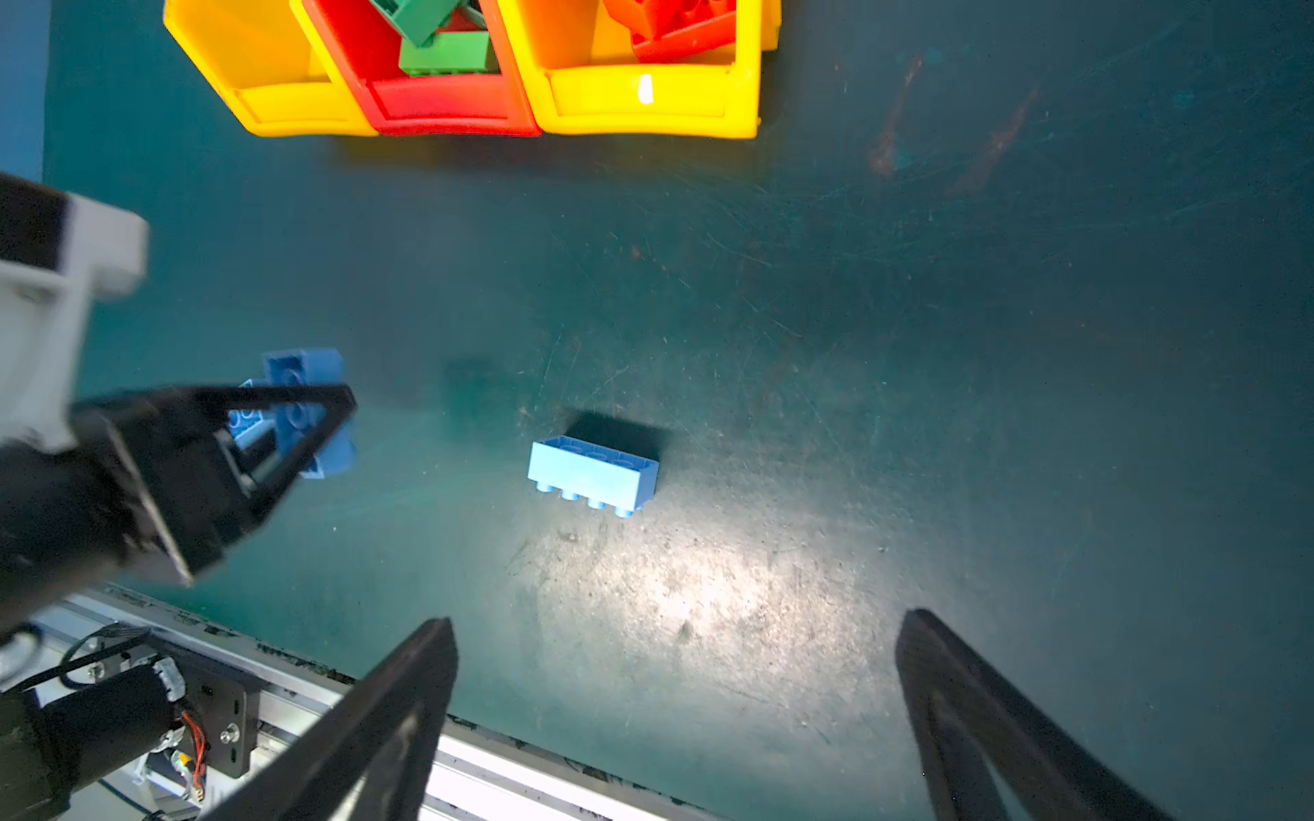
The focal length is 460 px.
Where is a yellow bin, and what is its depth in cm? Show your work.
Location: (590, 89)
Opposite edges: (519, 69), (760, 69)
Size in the image = 760 - 519 = 241 px
Real size ≈ 11.8 cm
Distance from the camera = focal length * real size / size in the image = 460 * 11.8 / 241 = 22.5 cm
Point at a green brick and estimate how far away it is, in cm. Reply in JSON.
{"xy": [458, 53], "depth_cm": 26.5}
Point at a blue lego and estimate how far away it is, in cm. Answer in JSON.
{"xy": [582, 468], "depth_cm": 23.8}
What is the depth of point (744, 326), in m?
0.24
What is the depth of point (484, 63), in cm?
26.0
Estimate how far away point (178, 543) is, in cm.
17.2
